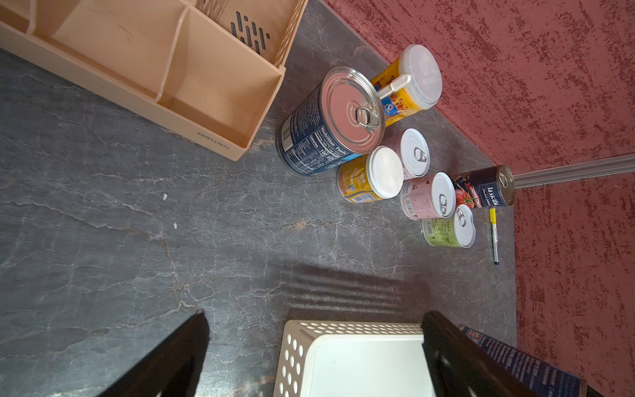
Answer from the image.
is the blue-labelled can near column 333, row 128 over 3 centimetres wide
yes
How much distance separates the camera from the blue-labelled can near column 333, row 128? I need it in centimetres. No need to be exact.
about 21 centimetres
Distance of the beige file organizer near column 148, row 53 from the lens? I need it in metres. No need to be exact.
about 0.20 metres
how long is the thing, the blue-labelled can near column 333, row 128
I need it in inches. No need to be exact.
about 5 inches
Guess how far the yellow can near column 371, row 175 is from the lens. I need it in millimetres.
about 285 millimetres
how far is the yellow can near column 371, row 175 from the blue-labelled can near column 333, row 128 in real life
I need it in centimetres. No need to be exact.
about 10 centimetres
